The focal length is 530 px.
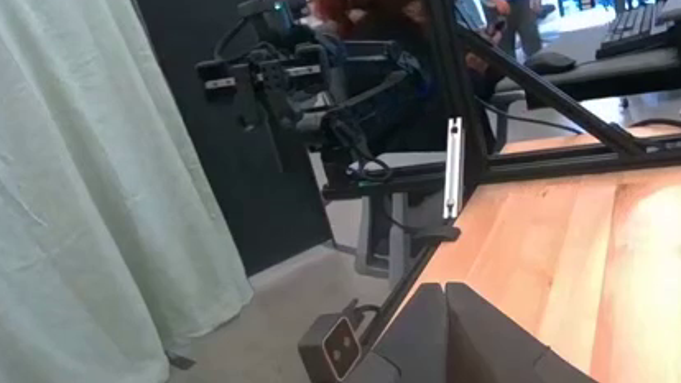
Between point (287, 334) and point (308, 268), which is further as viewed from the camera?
point (308, 268)

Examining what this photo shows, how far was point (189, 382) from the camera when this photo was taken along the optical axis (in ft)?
7.573

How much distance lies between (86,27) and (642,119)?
2.065 m

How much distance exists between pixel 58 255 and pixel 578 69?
6.116 feet

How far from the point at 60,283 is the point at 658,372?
207.4cm

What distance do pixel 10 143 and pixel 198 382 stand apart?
1152mm

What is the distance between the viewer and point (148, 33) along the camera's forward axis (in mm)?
2570

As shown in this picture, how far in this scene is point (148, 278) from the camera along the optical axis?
2.410 meters

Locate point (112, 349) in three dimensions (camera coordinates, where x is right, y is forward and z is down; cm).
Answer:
(-87.7, 214.8, 61.5)

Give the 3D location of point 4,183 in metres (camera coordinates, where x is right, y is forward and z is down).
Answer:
(-1.119, 1.906, -0.026)

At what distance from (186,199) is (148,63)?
24.65 inches

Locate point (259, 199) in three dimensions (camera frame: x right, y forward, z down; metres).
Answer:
(-0.435, 2.996, 0.047)

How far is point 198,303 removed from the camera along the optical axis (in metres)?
2.538

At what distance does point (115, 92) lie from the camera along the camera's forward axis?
2290 millimetres

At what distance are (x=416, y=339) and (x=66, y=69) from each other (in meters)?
2.322

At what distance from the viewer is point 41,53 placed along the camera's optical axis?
6.663ft

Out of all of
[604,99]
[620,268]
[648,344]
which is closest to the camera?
[648,344]

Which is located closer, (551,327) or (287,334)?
(551,327)

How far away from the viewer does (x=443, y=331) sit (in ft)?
0.261

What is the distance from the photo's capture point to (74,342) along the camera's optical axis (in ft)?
6.695

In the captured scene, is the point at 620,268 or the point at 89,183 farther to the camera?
the point at 89,183

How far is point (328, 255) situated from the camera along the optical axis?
10.129ft

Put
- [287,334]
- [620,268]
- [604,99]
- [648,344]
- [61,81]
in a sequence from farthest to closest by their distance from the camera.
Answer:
1. [287,334]
2. [61,81]
3. [604,99]
4. [620,268]
5. [648,344]
